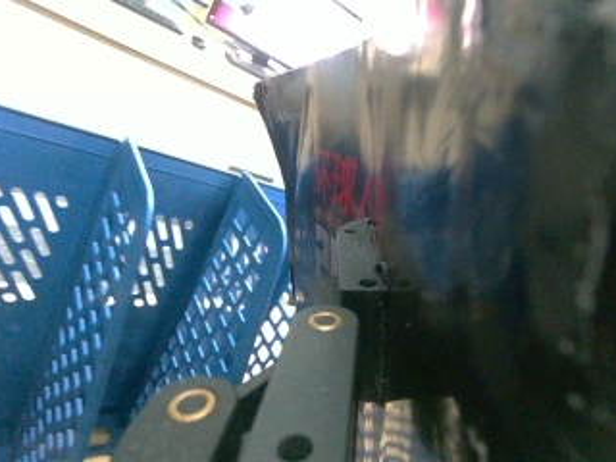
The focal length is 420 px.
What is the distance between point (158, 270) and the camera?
32.5 cm

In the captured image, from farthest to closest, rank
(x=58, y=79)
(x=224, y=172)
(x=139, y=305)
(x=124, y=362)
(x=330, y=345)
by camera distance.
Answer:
(x=58, y=79)
(x=124, y=362)
(x=139, y=305)
(x=224, y=172)
(x=330, y=345)

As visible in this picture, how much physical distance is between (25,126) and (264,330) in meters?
0.246

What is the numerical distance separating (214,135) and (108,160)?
1423 mm

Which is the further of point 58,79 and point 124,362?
point 58,79

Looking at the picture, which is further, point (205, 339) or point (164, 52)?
point (164, 52)

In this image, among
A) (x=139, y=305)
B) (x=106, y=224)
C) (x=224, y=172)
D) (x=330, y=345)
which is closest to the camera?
(x=330, y=345)

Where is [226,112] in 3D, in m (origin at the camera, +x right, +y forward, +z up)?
(-0.303, 1.590, 0.444)

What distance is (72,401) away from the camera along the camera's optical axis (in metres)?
0.249

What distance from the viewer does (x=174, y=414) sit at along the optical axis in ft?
0.186

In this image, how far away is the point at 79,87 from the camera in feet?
4.436

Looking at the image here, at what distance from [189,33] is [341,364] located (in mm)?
1800

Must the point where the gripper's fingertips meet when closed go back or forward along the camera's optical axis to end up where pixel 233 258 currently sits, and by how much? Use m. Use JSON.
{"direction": "forward", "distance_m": 0.183}

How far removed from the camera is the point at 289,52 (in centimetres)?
189.4

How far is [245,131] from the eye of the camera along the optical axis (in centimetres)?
166.7

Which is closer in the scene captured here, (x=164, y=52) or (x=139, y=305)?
(x=139, y=305)

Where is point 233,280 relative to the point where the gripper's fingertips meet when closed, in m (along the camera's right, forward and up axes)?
(-0.068, 0.179, -0.026)

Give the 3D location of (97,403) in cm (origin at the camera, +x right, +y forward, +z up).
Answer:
(-10.9, 22.4, -9.0)

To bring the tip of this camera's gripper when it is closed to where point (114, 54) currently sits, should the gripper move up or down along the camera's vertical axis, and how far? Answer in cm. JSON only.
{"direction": "up", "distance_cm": 55.5}

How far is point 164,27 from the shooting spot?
4.957ft

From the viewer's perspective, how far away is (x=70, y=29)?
1.255 meters

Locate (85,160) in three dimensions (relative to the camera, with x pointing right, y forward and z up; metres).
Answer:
(-0.130, 0.254, 0.041)

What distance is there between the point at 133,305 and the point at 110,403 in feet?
0.385

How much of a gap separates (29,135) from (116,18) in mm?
1327

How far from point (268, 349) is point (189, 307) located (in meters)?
0.091

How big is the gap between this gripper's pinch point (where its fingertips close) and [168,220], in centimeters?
22.5

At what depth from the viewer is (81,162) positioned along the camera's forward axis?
0.254m
